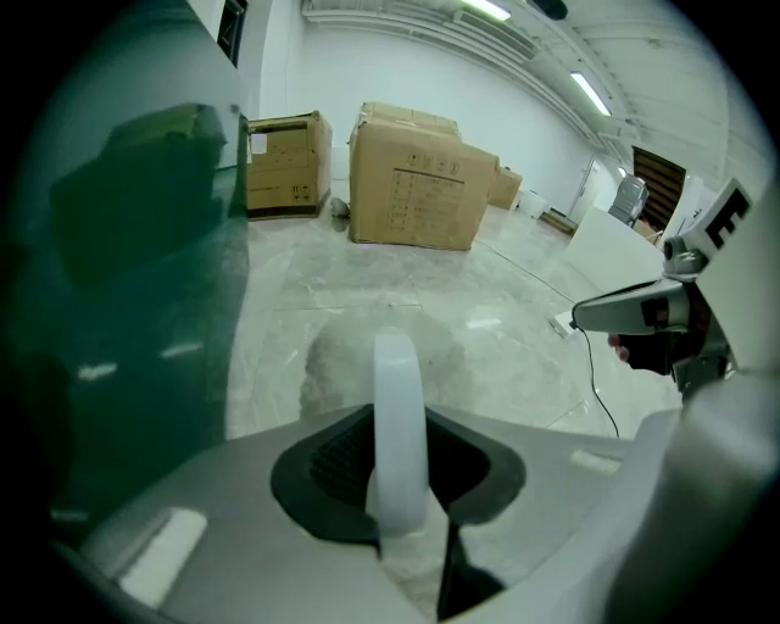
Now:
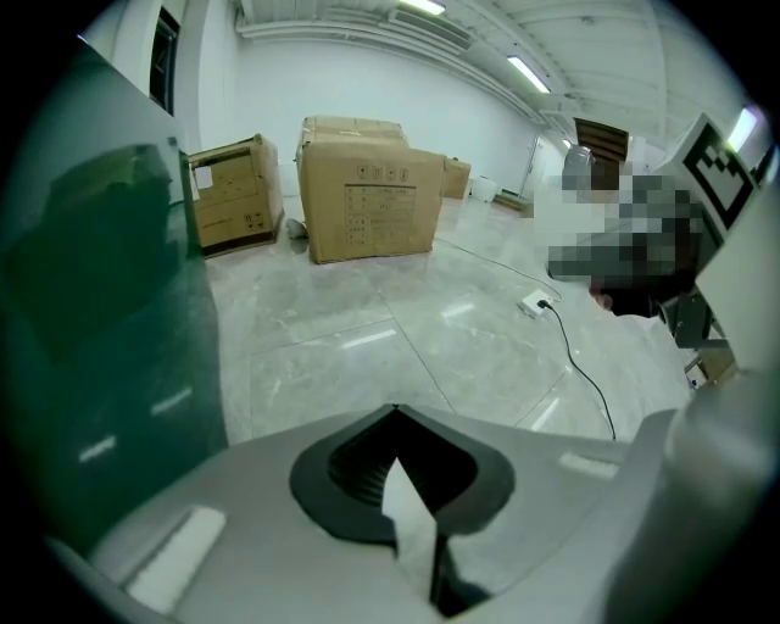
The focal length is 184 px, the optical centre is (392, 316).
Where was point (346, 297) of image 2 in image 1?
[377, 277]
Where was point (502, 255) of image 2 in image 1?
[541, 270]
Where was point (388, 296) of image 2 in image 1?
[418, 284]
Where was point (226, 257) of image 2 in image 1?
[268, 222]
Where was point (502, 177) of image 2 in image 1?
[552, 195]
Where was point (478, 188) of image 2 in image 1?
[526, 202]
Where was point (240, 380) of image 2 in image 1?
[256, 332]
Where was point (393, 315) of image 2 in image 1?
[419, 301]
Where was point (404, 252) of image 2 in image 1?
[441, 247]
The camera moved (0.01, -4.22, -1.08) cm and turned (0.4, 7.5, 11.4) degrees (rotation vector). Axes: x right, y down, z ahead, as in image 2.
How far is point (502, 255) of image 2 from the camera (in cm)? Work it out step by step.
Match in image 1: (541, 270)
Lens distortion: too large to triangulate
Depth by eye ≈ 101.5 cm
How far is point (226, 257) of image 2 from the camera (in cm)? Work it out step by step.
Match in image 1: (268, 222)
Lens distortion: too large to triangulate
Depth by eye ≈ 71.6 cm
